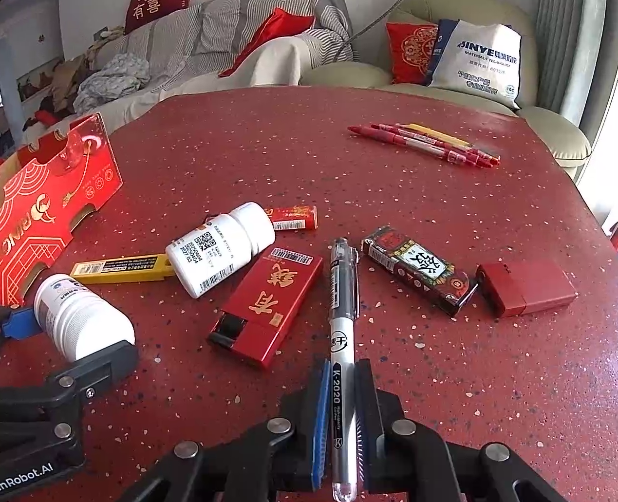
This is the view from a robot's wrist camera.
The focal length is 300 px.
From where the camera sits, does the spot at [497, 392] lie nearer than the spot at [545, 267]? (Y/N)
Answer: Y
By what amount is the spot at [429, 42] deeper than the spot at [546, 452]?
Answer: The gap is 88.2 centimetres.
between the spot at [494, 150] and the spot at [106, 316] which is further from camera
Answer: The spot at [494, 150], it's more distant.
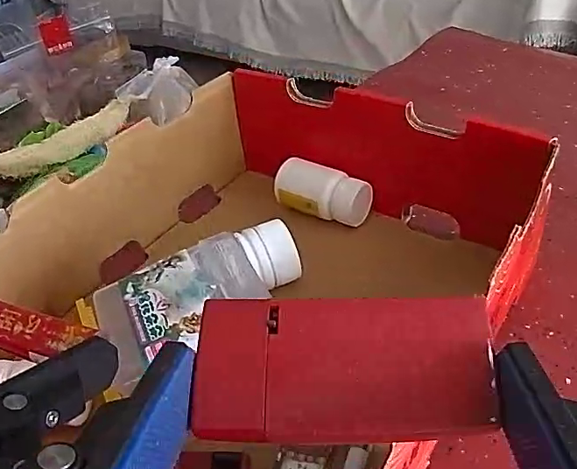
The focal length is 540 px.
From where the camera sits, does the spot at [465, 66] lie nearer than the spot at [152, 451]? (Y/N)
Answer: N
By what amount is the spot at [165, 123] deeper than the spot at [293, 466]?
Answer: The gap is 13.4 centimetres.
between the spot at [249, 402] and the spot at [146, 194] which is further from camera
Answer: The spot at [146, 194], it's more distant.
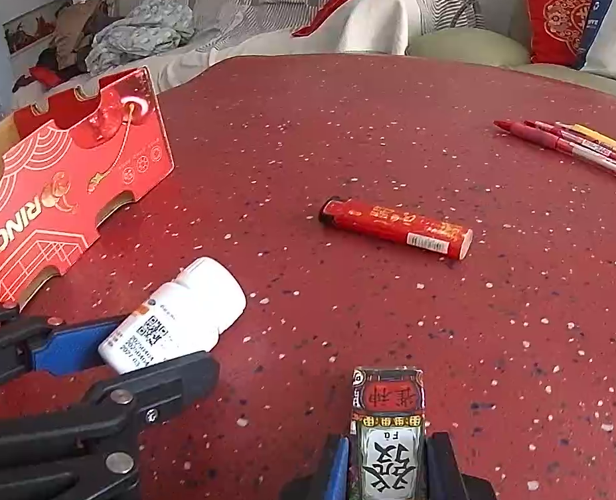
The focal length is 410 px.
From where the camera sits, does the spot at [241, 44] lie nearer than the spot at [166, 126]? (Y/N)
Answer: N
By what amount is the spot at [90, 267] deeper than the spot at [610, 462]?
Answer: The gap is 13.8 centimetres.
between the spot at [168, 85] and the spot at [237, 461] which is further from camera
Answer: The spot at [168, 85], it's more distant.
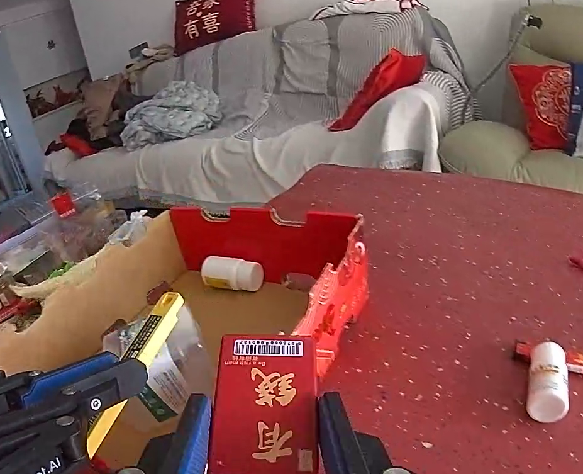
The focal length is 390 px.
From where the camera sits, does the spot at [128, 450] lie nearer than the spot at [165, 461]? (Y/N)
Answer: N
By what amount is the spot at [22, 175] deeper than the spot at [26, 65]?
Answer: The gap is 59.7 centimetres.
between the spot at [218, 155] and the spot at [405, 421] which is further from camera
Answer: The spot at [218, 155], it's more distant.
